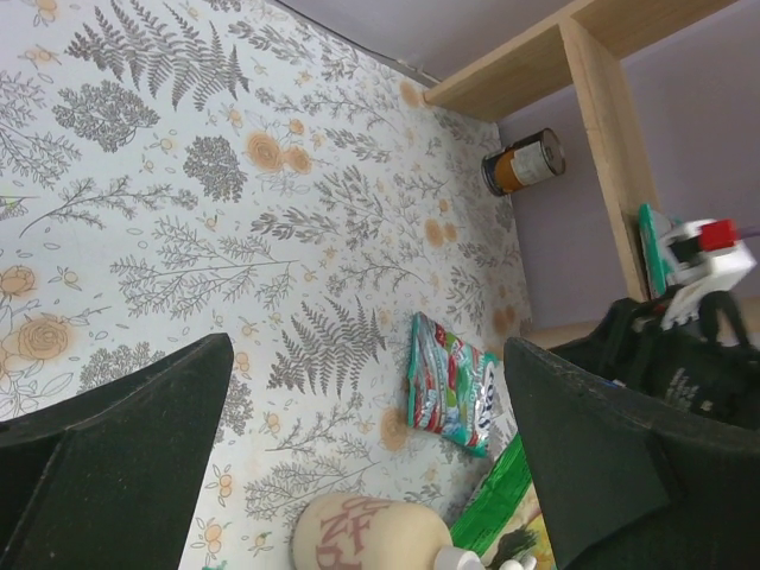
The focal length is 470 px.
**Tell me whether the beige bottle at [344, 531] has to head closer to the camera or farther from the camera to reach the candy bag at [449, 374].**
farther

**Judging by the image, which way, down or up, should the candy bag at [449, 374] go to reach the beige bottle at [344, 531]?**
down

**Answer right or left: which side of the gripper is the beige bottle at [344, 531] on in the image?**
left

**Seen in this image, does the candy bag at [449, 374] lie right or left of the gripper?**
right

